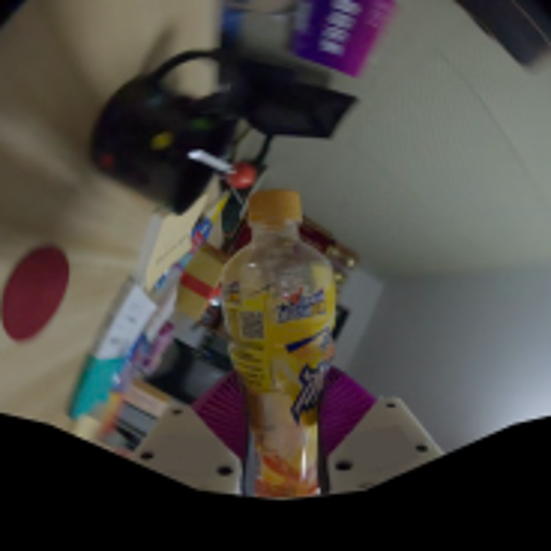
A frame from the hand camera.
- Tell me how far into the scene point (423,244) sits, measured from the camera.
A) 8 ft
B) 15 ft
- A
- Tell me how far into the scene point (363,145) sits, measured from the camera.
A) 2 ft
B) 5 ft
C) 3 ft
D) 9 ft
- B
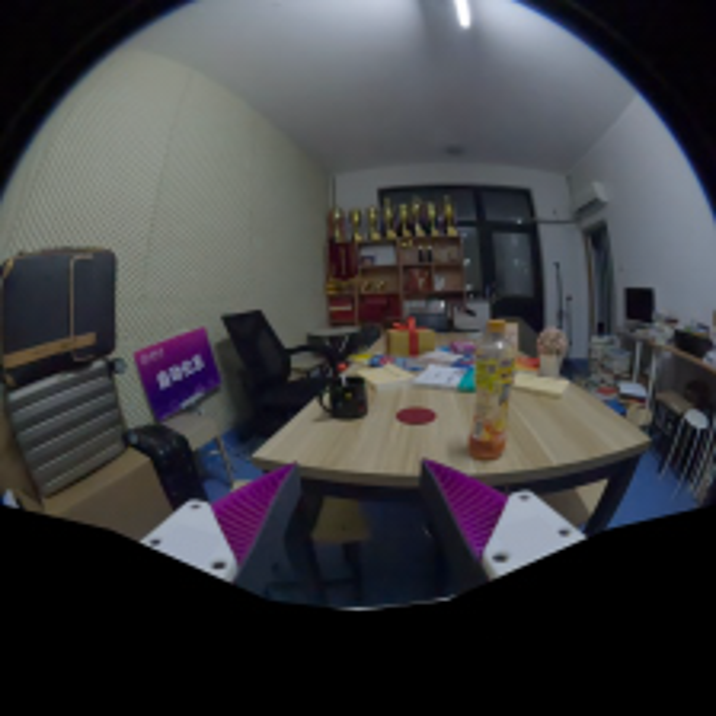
- Tell me how far into the scene point (289,279) sits, measured from the camera.
A) 9 ft
B) 5 ft
C) 28 ft
D) 16 ft
- A
- Tell me how far into the scene point (583,330) sits, measured from the camera.
A) 4 ft
B) 6 ft
C) 11 ft
- C
